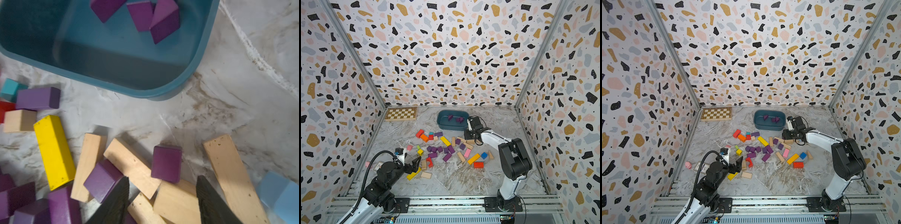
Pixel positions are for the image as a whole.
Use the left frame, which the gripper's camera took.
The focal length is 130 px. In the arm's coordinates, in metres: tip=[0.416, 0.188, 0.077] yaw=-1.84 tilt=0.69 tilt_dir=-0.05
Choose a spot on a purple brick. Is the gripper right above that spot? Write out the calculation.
Purple brick: at (166, 163)
Going straight down, the gripper lands at: (169, 171)
Error right in the image: about -0.004 m
Error up in the image: about 0.007 m
Image right, in the arm's axes = (cos(yaw), sin(yaw)) = (cos(-1.84), sin(-1.84)) = (-0.266, -0.964)
Image up, in the arm's axes = (-sin(yaw), cos(yaw)) = (0.964, -0.266)
Move = error right * image right + error up * image up = -0.004 * (-0.266, -0.964) + 0.007 * (0.964, -0.266) = (0.008, 0.002) m
New position = tip + move = (0.416, 0.188) + (0.008, 0.002) = (0.424, 0.190) m
Length of the move = sqrt(0.008^2 + 0.002^2) = 0.008 m
Lined up (within 0.02 m)? 0.008 < 0.02, so yes
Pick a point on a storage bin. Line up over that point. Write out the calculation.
Storage bin: at (166, 67)
Going straight down, the gripper lands at: (169, 171)
Error right in the image: about -0.007 m
Error up in the image: about 0.118 m
Image right, in the arm's axes = (cos(yaw), sin(yaw)) = (cos(-1.84), sin(-1.84)) = (-0.266, -0.964)
Image up, in the arm's axes = (-sin(yaw), cos(yaw)) = (0.964, -0.266)
Move = error right * image right + error up * image up = -0.007 * (-0.266, -0.964) + 0.118 * (0.964, -0.266) = (0.116, -0.025) m
New position = tip + move = (0.416, 0.188) + (0.116, -0.025) = (0.532, 0.163) m
Length of the move = sqrt(0.116^2 + (-0.025)^2) = 0.119 m
Lined up before moving (within 0.02 m)? 0.119 >= 0.02, so no
